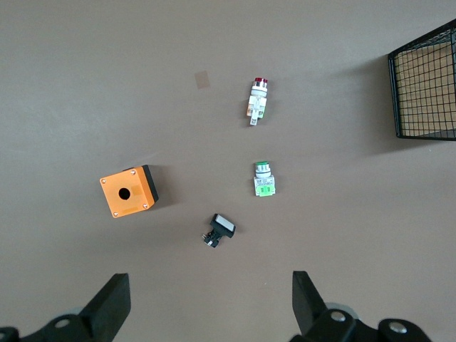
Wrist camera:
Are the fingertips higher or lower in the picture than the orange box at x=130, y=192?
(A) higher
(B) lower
B
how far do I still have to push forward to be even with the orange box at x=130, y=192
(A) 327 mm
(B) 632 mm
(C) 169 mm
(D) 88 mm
A
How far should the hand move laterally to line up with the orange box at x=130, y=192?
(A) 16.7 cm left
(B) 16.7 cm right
A
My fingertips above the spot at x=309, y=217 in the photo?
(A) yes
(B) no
B
